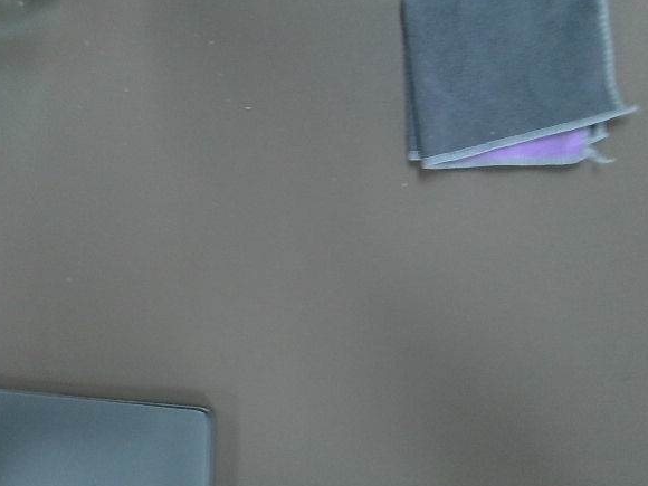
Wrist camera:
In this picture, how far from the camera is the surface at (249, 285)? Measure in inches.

Roughly 15.0 inches from the viewpoint.

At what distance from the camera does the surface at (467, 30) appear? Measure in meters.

Close to 0.352 meters.

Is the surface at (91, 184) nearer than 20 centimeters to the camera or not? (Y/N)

N.

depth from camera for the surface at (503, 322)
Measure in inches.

It's about 13.9 inches away.

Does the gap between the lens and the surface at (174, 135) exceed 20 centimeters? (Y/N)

Y.

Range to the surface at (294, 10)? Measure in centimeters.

Its depth is about 37.5 centimeters.

